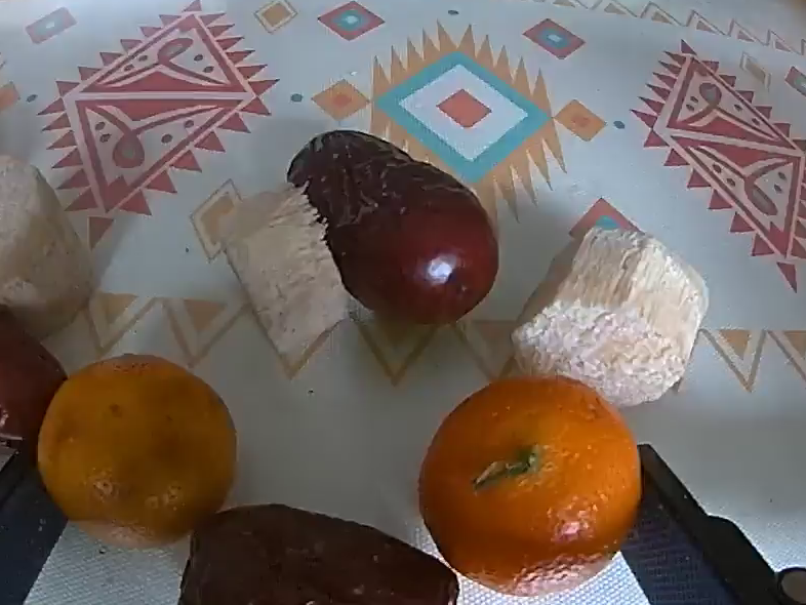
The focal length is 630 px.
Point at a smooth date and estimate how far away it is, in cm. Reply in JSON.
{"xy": [412, 244], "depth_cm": 11.3}
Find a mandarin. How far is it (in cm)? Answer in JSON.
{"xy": [532, 475], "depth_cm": 8.6}
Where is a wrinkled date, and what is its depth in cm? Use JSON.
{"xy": [304, 596], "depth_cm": 8.0}
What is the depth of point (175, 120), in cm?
17.5
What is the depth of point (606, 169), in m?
0.164
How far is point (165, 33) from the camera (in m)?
0.203
